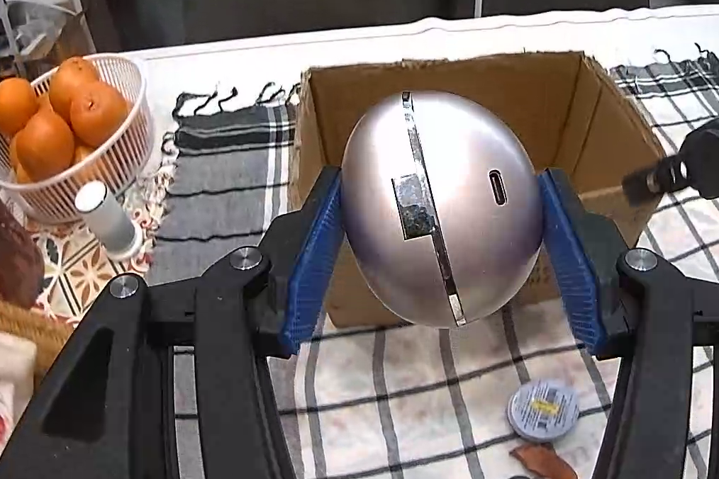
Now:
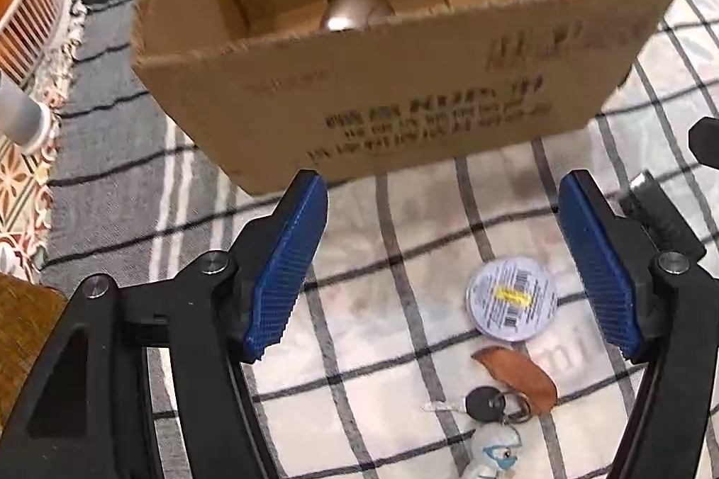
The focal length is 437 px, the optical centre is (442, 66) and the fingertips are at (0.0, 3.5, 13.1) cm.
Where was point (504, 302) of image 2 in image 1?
[538, 410]
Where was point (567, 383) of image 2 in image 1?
[585, 473]
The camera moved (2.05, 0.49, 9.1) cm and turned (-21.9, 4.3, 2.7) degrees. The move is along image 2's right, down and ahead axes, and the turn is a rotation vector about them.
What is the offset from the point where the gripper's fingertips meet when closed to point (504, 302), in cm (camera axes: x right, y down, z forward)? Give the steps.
Same point in image 1: (538, 410)
Lens distortion: too large to triangulate
Estimated depth ≈ 20.6 cm
Right of the camera ≈ 3.3 cm
Down from the camera ≈ 12.5 cm
From the fingertips = (right, down, depth) - fingertips = (3.3, 12.5, 20.6) - (0.0, 3.5, 13.1) = (3.3, 9.0, 7.5) cm
Would the fingertips close on that exact spot? no
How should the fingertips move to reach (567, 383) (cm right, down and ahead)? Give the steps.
Same point in image 1: (585, 473)
Lens distortion: too large to triangulate
Estimated depth ≈ 19.3 cm
Right of the camera ≈ 7.1 cm
Down from the camera ≈ 18.1 cm
From the fingertips = (right, down, depth) - fingertips = (7.1, 18.1, 19.3) - (0.0, 3.5, 13.1) = (7.1, 14.6, 6.2) cm
Would the fingertips close on that exact spot? no
